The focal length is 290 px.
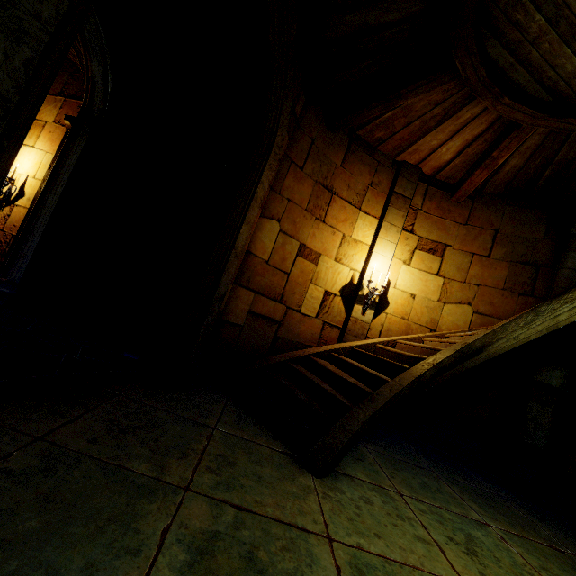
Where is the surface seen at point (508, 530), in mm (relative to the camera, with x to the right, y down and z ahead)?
(2582, 2846, 3379)

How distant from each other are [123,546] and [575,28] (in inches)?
235

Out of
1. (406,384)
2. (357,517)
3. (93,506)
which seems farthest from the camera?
(406,384)

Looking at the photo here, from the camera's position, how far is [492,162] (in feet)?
16.7

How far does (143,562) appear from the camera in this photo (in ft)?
4.83

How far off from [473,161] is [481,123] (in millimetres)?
1020

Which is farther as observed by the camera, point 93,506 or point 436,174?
point 436,174

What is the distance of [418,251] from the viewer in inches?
257

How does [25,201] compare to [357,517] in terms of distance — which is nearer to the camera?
[357,517]

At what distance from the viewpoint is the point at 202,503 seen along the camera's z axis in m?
2.03

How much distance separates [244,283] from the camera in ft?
16.7

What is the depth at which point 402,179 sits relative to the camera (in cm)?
646

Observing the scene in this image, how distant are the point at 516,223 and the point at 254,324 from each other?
6015mm

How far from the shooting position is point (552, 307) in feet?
11.6

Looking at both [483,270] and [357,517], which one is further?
[483,270]

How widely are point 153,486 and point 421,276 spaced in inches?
242

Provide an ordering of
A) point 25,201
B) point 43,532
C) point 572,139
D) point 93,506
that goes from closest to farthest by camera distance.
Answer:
point 43,532
point 93,506
point 572,139
point 25,201

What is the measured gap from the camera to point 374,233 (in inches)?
253

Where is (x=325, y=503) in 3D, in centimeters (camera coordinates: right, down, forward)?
(33, 192, 257)

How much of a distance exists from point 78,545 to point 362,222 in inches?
246

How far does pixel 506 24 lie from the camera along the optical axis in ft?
10.8

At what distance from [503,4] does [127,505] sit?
569 cm

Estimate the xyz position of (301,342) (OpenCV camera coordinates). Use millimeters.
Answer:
(288, 1123, 5941)
